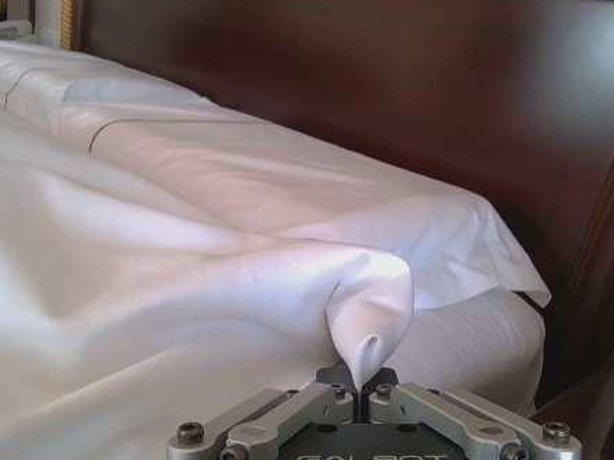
Of the spot at pixel column 182, row 153 and the headboard at column 445, row 66, the one with the larger depth is the headboard at column 445, row 66.
Of the spot at pixel column 456, row 326 and the spot at pixel column 382, row 18, the one with the larger depth is the spot at pixel column 382, row 18.
Of the spot at pixel column 494, row 77 and the spot at pixel column 339, row 83, the one with the larger depth is the spot at pixel column 339, row 83.
Along the camera's viewing axis, the spot at pixel column 452, row 9 is 760 mm out.
The z-distance from the camera to the spot at pixel column 512, row 137 is 709 mm.
A string stretched from the headboard at column 445, row 66 to the spot at pixel column 456, row 326 would measure 392 mm.
